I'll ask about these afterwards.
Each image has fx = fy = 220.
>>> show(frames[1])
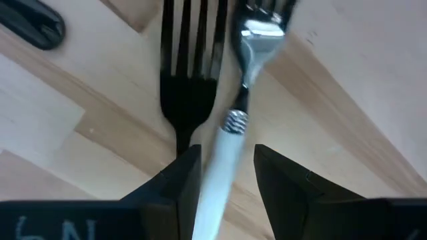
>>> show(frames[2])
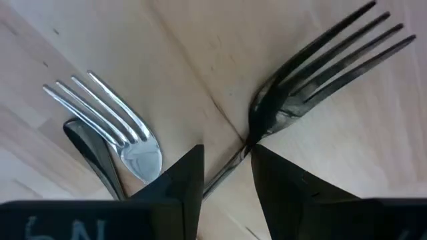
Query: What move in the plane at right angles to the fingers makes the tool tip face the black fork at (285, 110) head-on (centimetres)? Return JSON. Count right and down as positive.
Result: {"right_cm": 2.0, "down_cm": -2.7}
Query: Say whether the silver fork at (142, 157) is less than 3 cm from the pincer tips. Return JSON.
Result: {"estimate": false}
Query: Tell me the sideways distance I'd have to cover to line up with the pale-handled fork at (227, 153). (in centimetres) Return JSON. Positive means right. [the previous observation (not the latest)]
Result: {"right_cm": -0.3}
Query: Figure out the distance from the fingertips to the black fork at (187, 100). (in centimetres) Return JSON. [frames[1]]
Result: {"estimate_cm": 3.6}
